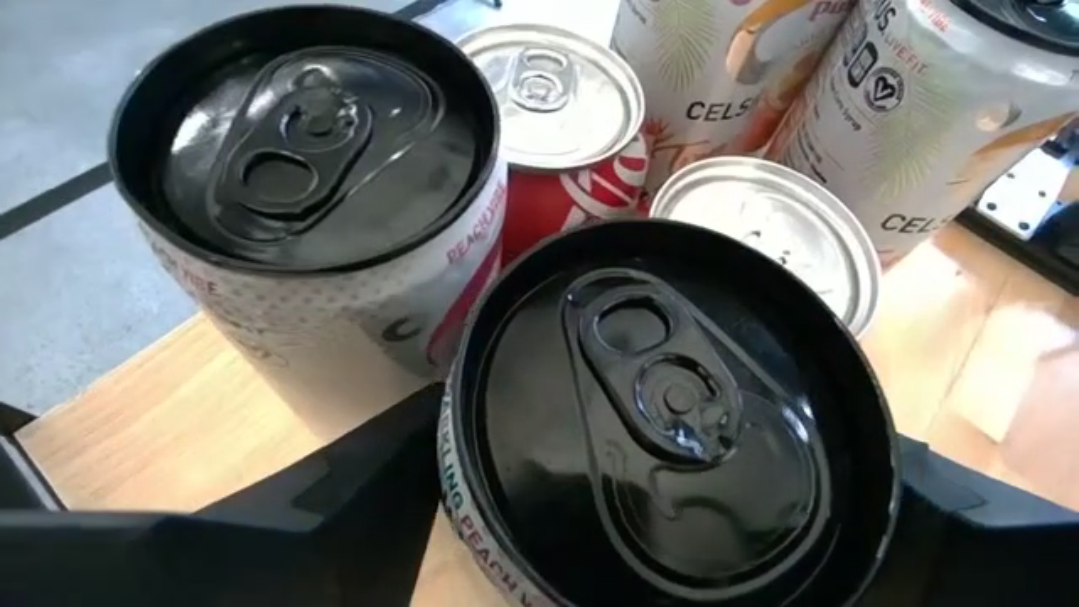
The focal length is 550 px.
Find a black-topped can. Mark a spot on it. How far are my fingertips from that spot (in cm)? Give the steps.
Where the fingertips would meet: at (595, 404), depth ~ 11.0 cm
Black-topped can: at (309, 169), depth ~ 7.4 cm
Ahead = object depth - fingertip depth = 7.4 - 11.0 = -3.6 cm
Right of the fingertips ~ -4.2 cm
Down from the fingertips ~ -3.8 cm
Straight-line distance = sqrt(ahead**2 + right**2 + down**2) = sqrt((-3.6)**2 + (-4.2)**2 + (-3.8)**2) = 6.7 cm
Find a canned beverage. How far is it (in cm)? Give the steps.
Location: (732, 194)
Edge pixels: (683, 169), (879, 284)
Span in pixels = sqrt((879 - 683)**2 + (284 - 169)**2) = 227 px
Actual span ~ 5.1 cm
Distance from the camera = focal length * actual span / span in pixels = 550 * 5.1 / 227 = 12.4 cm
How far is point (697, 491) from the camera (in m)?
0.07
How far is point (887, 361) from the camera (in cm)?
42.7
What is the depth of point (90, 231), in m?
1.29
